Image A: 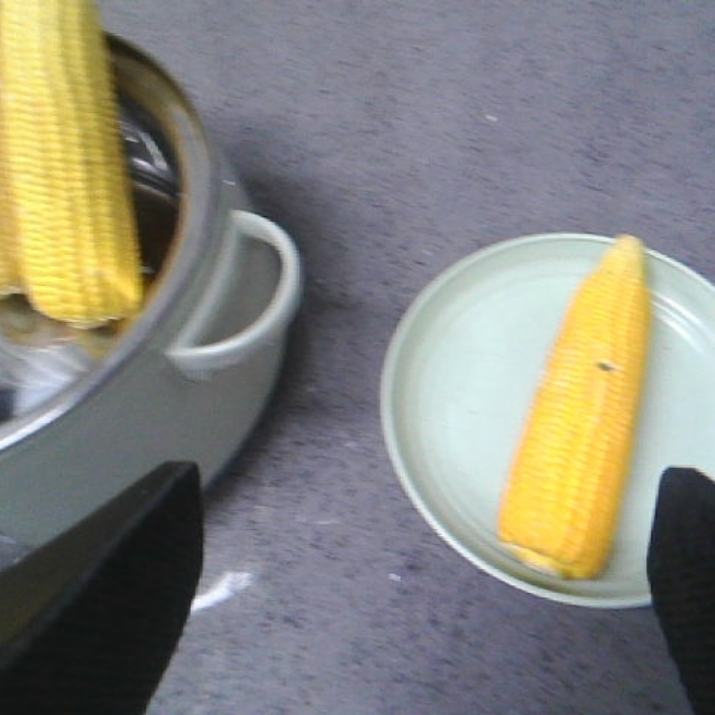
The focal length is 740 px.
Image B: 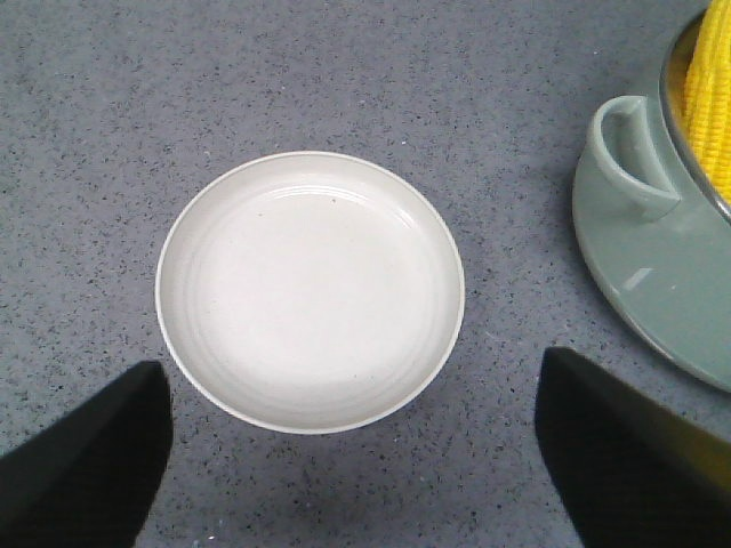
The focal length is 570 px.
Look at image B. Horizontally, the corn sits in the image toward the right.
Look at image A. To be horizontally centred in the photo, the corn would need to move left.
